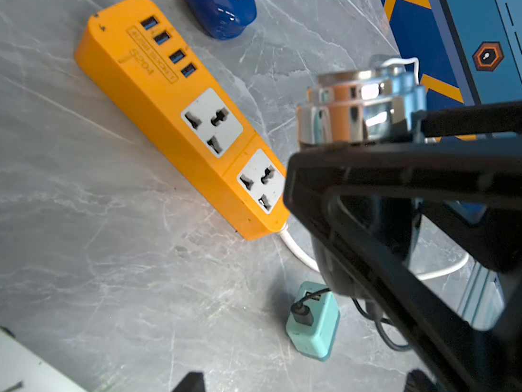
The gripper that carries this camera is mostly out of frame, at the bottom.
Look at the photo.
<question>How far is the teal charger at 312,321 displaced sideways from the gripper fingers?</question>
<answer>right: 0.4 centimeters</answer>
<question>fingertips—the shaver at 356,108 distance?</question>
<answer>7.6 centimeters</answer>
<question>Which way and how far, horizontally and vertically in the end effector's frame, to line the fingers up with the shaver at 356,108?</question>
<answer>right: 1.3 centimeters / up: 7.2 centimeters</answer>
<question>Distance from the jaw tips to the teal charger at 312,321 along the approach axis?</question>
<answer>11.8 centimeters</answer>
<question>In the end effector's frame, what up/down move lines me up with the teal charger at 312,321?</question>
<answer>down: 9.4 centimeters</answer>
